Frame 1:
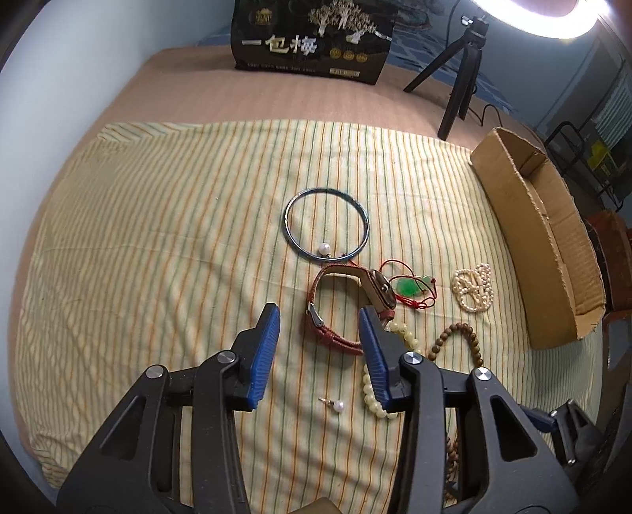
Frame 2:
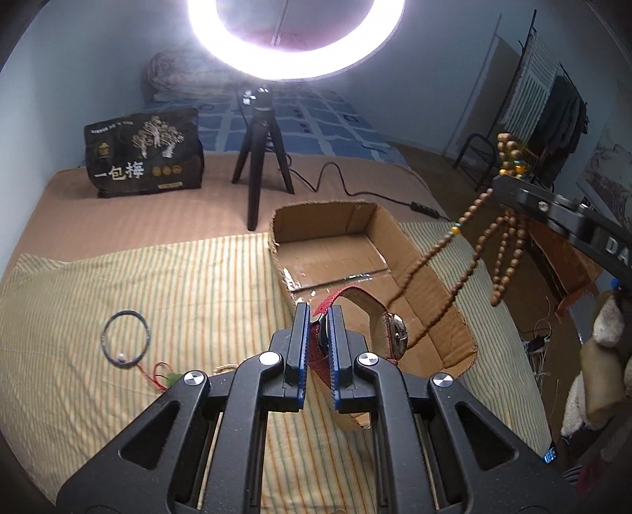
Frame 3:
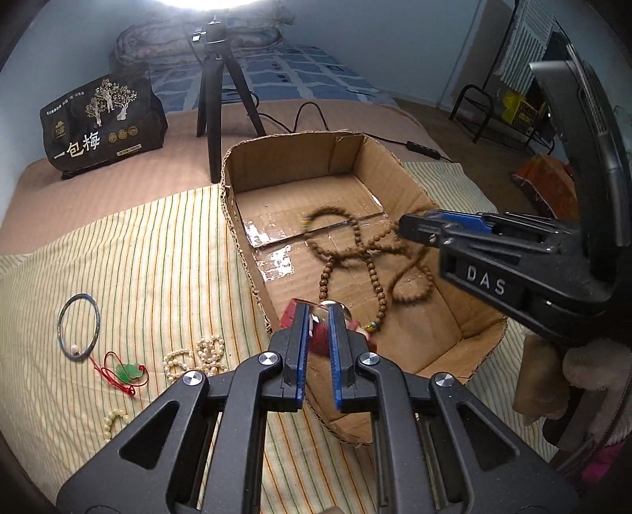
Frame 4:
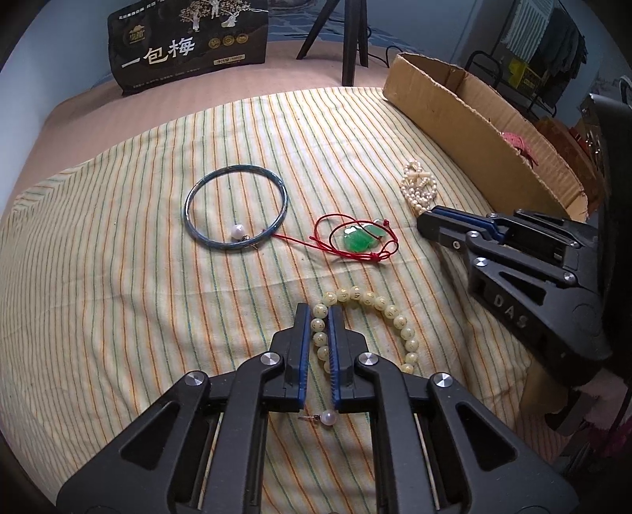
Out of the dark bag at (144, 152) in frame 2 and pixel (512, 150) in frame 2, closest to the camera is pixel (512, 150) in frame 2.
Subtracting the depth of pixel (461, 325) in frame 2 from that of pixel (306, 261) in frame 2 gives 8.5 cm.
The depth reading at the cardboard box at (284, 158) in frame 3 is 24.9 cm.
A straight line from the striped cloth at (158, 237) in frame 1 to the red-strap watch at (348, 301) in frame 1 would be 15.7 cm long.
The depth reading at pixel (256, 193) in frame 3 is 25.5 cm.
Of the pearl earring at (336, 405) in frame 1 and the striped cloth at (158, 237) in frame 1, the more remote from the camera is the striped cloth.
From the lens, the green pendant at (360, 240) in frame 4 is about 14.7 cm away.
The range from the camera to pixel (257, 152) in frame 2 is 31.3 cm.
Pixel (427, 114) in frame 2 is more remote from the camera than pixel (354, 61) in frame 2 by 134.5 cm.
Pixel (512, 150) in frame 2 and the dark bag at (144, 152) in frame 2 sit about 46.9 cm from each other.
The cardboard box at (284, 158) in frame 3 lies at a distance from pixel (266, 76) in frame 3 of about 54.3 cm.
